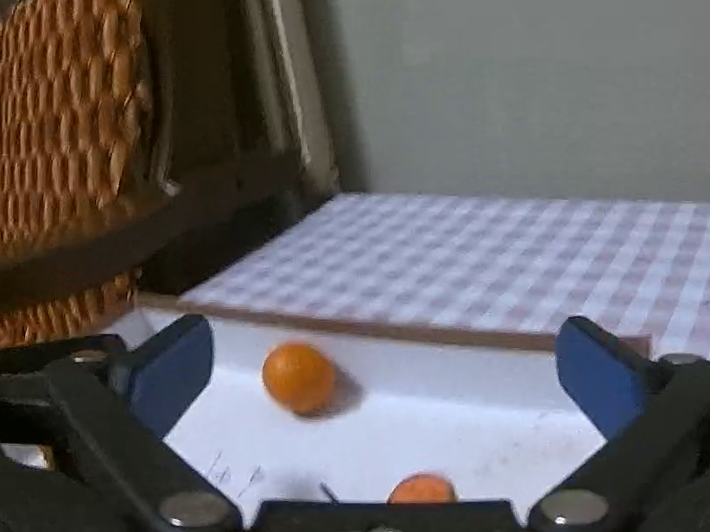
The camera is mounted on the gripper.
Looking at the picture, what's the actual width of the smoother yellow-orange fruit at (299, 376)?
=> 4 centimetres, roughly.
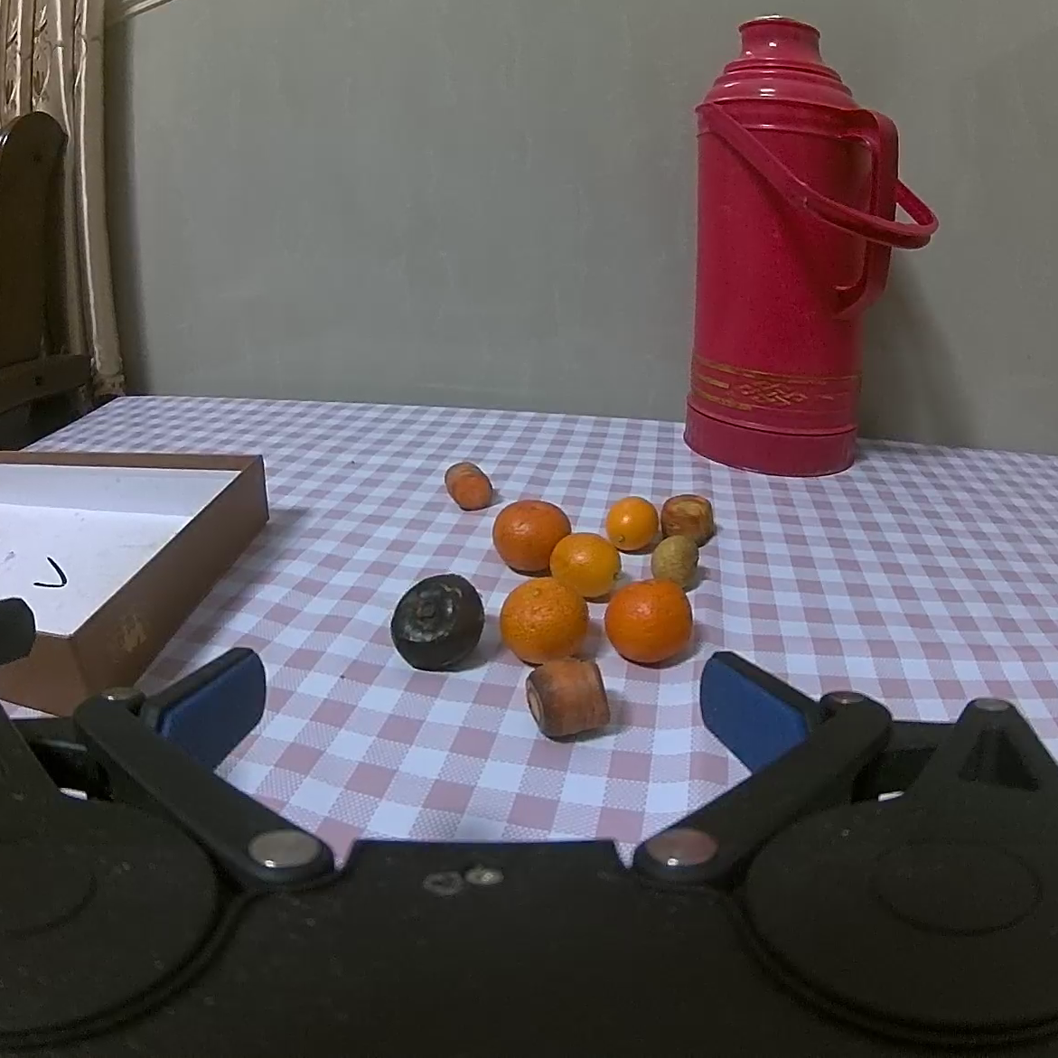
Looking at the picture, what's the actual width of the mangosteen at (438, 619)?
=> 4 centimetres, roughly.
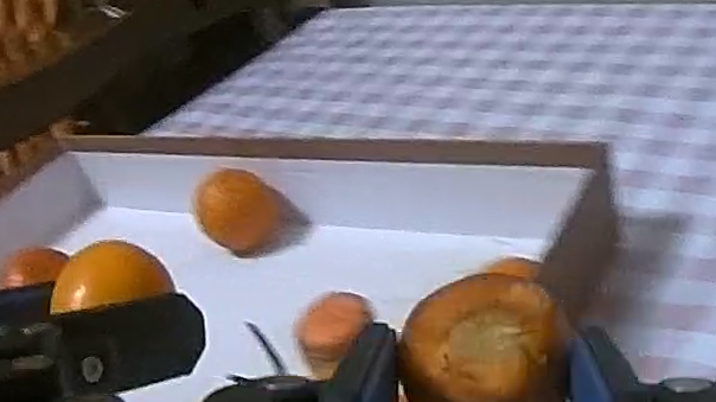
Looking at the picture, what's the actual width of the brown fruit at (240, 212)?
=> 4 centimetres, roughly.
